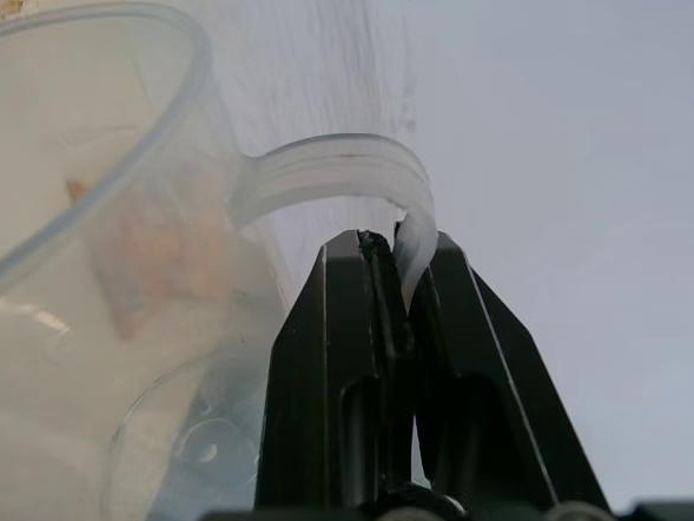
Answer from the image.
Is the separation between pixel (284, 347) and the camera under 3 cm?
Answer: no
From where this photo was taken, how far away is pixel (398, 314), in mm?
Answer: About 66 mm from the camera.
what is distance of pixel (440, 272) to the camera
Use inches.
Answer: About 2.8 in from the camera.
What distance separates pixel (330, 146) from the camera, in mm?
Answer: The depth is 76 mm.
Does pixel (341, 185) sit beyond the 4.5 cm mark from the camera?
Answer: yes
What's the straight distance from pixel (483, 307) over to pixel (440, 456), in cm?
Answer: Around 2.3 cm, point to point.
